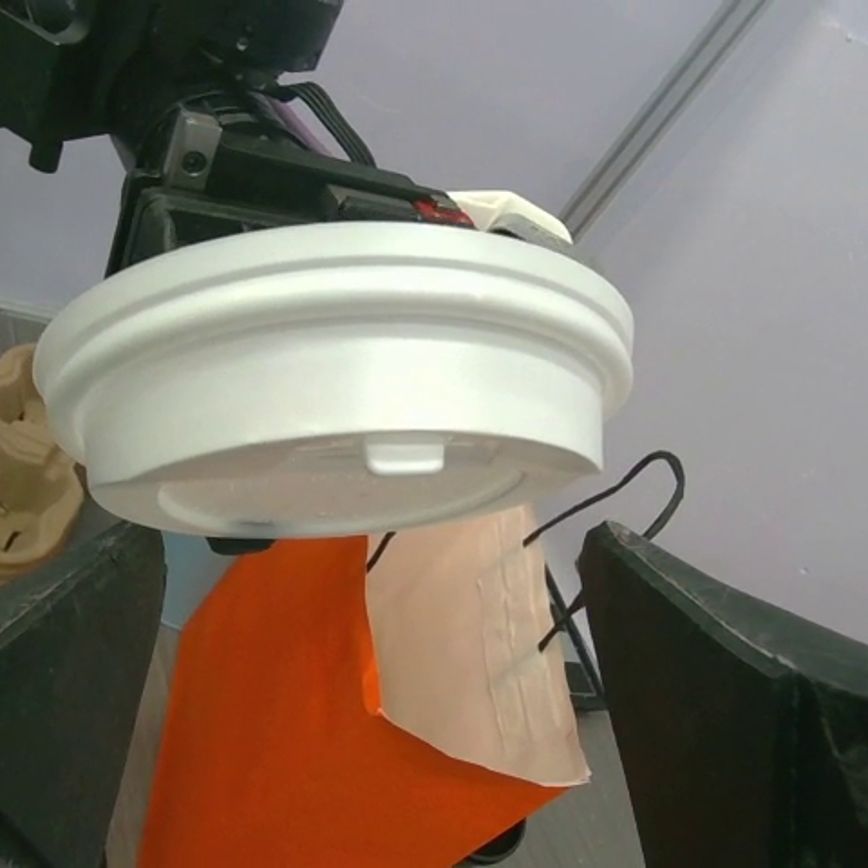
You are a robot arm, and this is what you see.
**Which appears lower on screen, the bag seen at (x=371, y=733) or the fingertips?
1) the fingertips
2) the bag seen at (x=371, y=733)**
2

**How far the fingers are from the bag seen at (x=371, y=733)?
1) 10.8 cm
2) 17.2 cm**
2

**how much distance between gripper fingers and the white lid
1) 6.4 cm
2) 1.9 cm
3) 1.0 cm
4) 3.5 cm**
1

